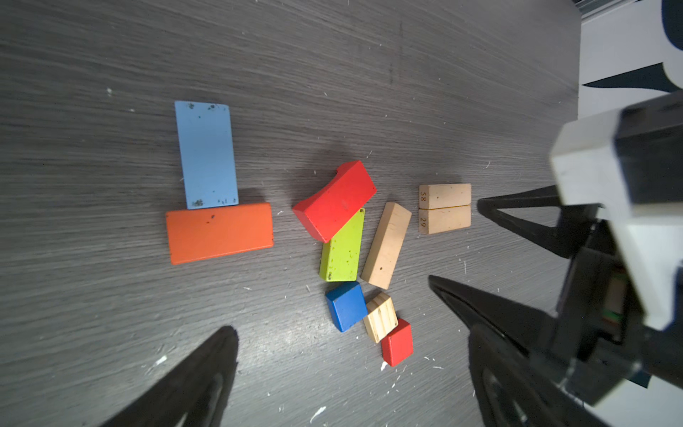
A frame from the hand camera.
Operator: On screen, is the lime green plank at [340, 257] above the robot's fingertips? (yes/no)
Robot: yes
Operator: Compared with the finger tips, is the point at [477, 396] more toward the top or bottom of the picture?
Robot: bottom
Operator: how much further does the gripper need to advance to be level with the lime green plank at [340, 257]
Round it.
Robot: about 10 cm
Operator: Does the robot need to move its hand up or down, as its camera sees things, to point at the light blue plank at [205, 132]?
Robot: up
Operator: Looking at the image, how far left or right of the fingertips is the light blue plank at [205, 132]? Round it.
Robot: left: 9 cm
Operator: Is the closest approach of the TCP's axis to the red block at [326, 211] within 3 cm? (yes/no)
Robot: yes
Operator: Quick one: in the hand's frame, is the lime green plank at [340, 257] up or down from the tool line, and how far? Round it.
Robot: down: 4 cm
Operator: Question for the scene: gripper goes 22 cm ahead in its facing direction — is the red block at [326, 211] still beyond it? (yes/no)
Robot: no
